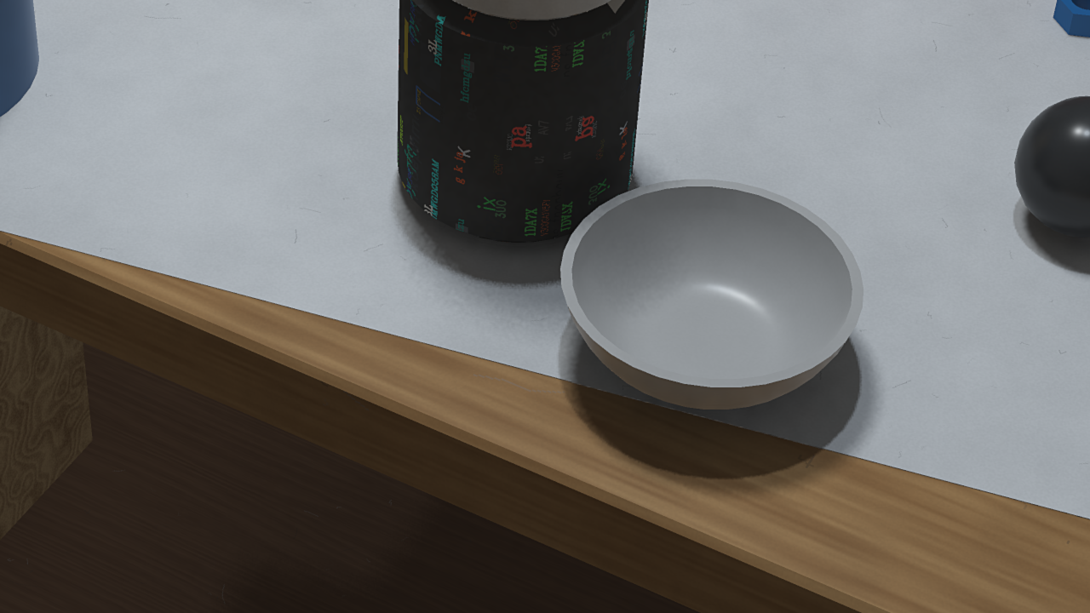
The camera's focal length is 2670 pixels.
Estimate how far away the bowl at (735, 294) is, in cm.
70.5
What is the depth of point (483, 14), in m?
0.69
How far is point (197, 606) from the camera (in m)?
1.72
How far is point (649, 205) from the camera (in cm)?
72.6
